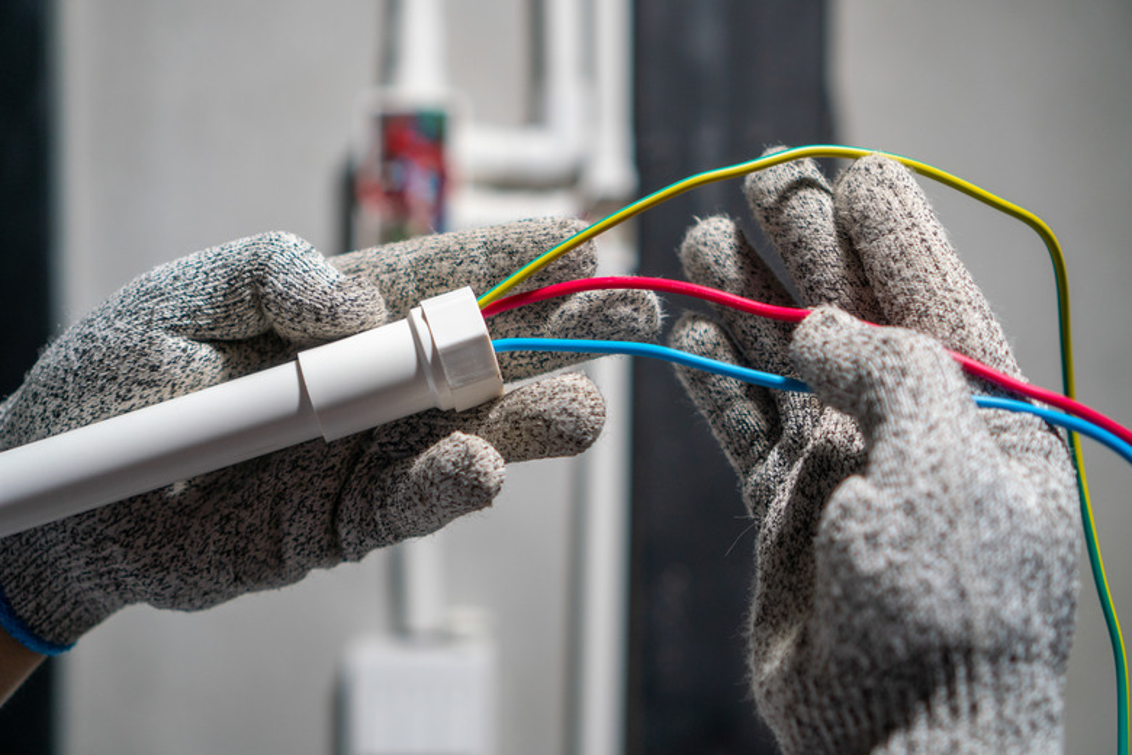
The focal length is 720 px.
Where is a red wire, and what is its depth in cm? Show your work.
Position in the image: (646, 285)
Edge pixels: (484, 308), (809, 311)
Apparent size = √((809 − 484)² + (311 − 308)²) = 325 px
True size ≈ 9.9 cm
Distance = focal length × true size ÷ apparent size = 720 × 9.9 ÷ 325 = 21.9 cm
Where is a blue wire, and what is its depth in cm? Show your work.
Position in the image: (649, 353)
Edge pixels: (492, 341), (809, 388)
Apparent size = √((809 − 492)² + (388 − 341)²) = 320 px
True size ≈ 9.5 cm
Distance = focal length × true size ÷ apparent size = 720 × 9.5 ÷ 320 = 21.4 cm
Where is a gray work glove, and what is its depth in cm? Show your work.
Position in the image: (887, 479)
Edge pixels: (800, 166), (957, 749)
Apparent size = √((957 − 800)² + (749 − 166)²) = 604 px
True size ≈ 16.0 cm
Distance = focal length × true size ÷ apparent size = 720 × 16.0 ÷ 604 = 19.1 cm
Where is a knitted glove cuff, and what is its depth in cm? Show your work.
Position in the image: (930, 712)
Edge pixels: (771, 720), (1061, 703)
Apparent size = √((1061 − 771)² + (720 − 703)²) = 290 px
True size ≈ 7.4 cm
Distance = focal length × true size ÷ apparent size = 720 × 7.4 ÷ 290 = 18.4 cm
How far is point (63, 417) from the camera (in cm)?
23.5
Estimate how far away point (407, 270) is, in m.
0.239
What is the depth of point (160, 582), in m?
0.238
